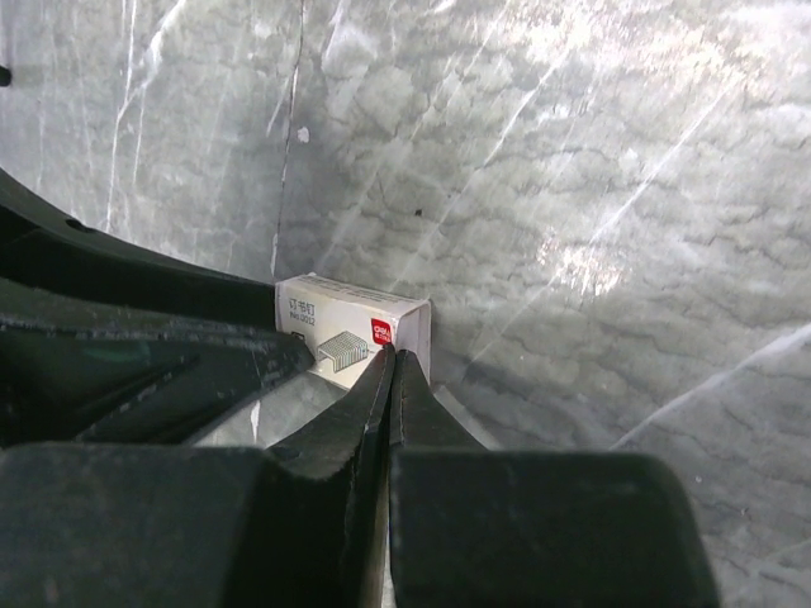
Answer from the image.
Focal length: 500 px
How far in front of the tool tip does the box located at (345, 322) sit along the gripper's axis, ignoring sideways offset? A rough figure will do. 13 millimeters
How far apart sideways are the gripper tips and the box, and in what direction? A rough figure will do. left by 16 millimeters
